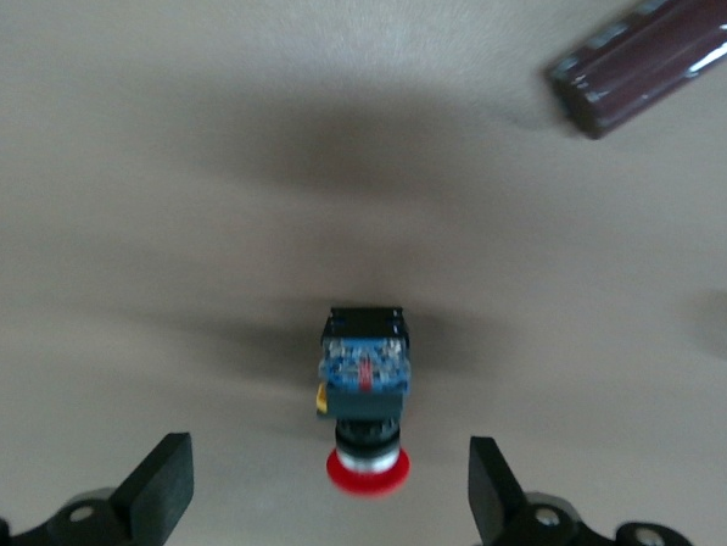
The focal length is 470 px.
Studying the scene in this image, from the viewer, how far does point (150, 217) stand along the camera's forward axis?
19.8 centimetres

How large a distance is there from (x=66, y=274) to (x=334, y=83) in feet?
0.48

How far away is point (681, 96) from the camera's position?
0.556ft

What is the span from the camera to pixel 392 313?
20.3cm

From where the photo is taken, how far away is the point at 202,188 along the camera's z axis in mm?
192

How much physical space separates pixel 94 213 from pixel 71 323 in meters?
0.06

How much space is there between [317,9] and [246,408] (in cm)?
18.0

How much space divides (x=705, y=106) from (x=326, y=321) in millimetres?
165

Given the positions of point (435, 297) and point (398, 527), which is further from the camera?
point (398, 527)

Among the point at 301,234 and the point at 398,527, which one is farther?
the point at 398,527

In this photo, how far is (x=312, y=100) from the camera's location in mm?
177

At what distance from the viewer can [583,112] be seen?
154mm

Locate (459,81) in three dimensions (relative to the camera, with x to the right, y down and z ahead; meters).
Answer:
(0.035, -0.070, 0.171)

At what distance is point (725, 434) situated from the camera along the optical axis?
22.6 centimetres

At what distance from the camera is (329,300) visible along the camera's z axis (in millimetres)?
209

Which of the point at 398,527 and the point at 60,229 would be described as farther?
the point at 398,527

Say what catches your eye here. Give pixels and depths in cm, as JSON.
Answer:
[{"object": "dark maroon ribbed pack", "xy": [655, 56], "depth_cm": 14.5}]

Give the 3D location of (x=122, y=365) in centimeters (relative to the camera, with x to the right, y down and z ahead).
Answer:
(-11.7, 4.5, 22.8)
